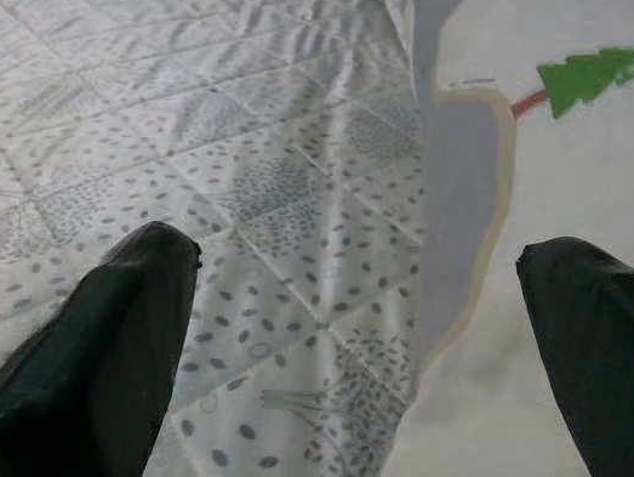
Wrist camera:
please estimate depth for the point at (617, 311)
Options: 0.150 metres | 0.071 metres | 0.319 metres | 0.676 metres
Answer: 0.071 metres
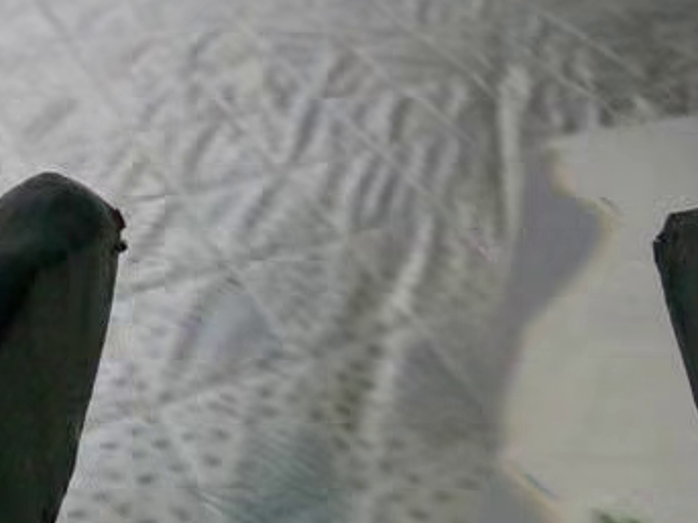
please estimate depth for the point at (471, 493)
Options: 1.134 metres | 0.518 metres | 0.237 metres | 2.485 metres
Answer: 0.518 metres
